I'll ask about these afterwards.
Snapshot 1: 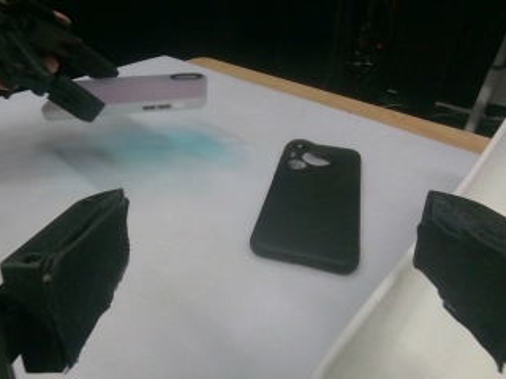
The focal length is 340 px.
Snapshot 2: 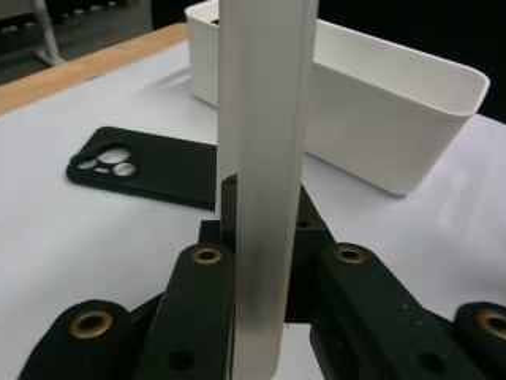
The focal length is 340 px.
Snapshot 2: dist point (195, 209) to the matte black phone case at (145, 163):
6.5 cm.
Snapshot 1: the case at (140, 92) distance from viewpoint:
30.7 cm.
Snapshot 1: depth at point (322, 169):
32.5 cm.
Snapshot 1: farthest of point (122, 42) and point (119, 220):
Point (122, 42).
